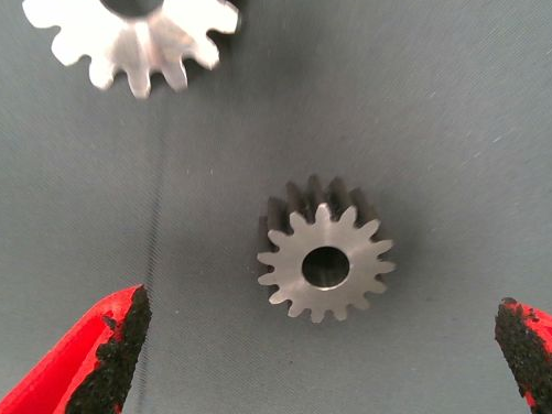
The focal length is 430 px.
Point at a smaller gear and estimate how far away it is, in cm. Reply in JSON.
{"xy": [294, 276], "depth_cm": 13.5}
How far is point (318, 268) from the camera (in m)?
0.142
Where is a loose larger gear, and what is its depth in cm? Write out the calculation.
Pixel: (142, 35)
Endpoints: (28, 18), (237, 18)
Span in the image = 237 - 28 = 209 px
Actual span ≈ 4.7 cm
Distance = focal length * actual span / span in the image = 430 * 4.7 / 209 = 9.7 cm
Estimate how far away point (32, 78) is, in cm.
13.1
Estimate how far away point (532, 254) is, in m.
0.168
